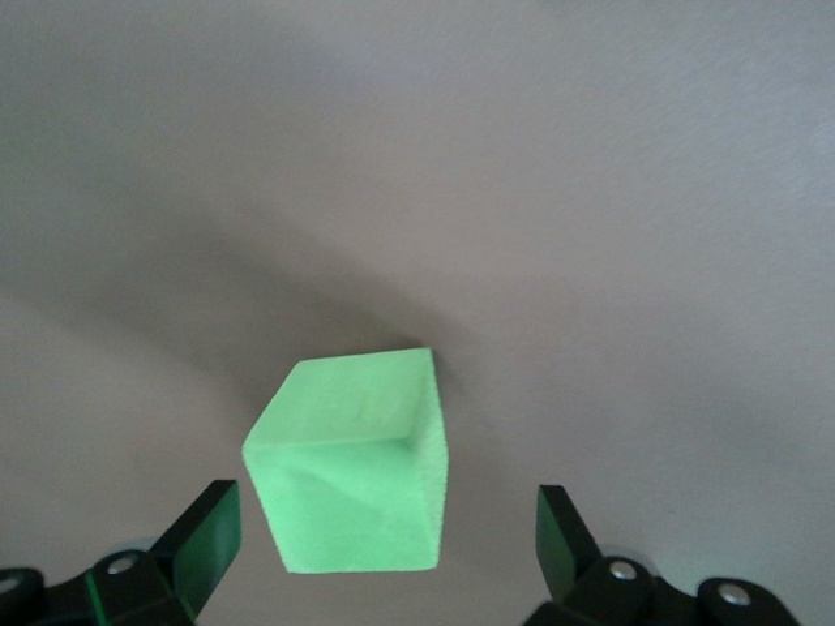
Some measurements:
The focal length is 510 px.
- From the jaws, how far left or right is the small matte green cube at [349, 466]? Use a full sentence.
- The lateral shift required before the jaws line up with the small matte green cube at [349, 466] is 12mm left.
